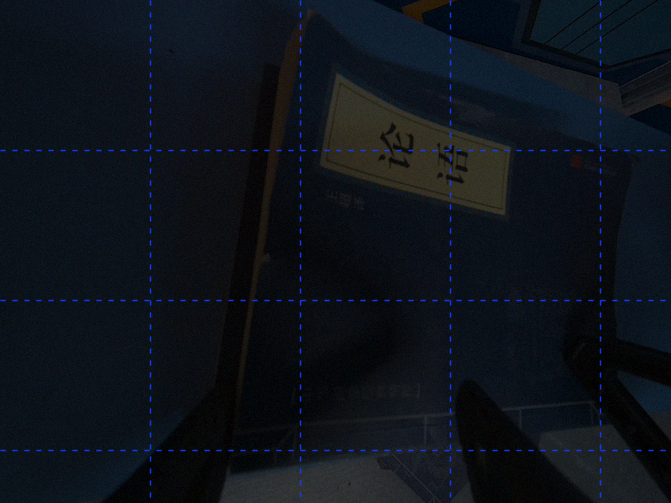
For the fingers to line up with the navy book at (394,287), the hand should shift 0.7 in to the right.
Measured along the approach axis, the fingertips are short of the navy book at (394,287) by 1.1 in.
